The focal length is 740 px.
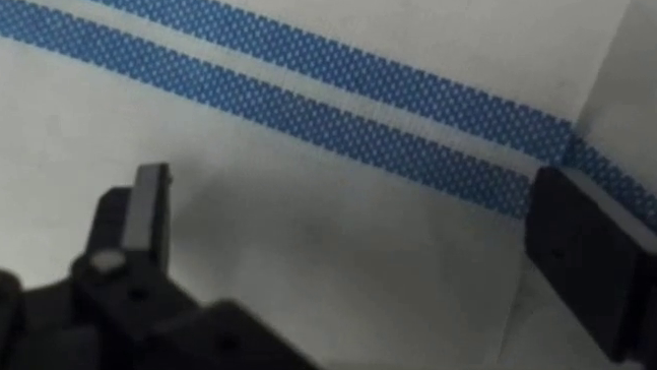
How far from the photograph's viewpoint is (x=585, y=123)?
0.21 metres

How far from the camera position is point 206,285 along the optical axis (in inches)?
8.23

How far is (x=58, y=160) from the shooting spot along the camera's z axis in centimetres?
20.3

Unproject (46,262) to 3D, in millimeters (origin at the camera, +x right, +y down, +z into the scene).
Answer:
(-83, 23, 214)

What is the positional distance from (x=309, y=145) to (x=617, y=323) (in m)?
0.09

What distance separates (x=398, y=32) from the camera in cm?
19.4

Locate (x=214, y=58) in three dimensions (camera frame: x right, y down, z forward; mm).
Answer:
(-30, -34, 194)

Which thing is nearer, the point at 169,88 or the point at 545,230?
the point at 545,230

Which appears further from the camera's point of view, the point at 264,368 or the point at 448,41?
the point at 448,41

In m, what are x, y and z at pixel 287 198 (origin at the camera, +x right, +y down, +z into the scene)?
(-0.011, 0.004, 0.204)

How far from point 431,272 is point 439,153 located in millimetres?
32

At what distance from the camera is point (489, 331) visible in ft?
0.70

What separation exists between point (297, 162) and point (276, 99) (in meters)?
0.02

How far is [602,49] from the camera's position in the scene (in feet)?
0.66

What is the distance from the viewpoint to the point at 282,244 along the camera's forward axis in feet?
0.68

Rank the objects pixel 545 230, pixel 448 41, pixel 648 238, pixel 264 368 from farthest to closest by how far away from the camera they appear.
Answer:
1. pixel 448 41
2. pixel 545 230
3. pixel 648 238
4. pixel 264 368

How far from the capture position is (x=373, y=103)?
198mm

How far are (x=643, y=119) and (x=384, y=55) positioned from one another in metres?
0.07

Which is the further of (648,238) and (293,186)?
(293,186)

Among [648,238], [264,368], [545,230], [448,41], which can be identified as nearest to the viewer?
[264,368]

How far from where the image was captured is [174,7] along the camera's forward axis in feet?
0.63

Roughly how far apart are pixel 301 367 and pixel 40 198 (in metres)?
0.14
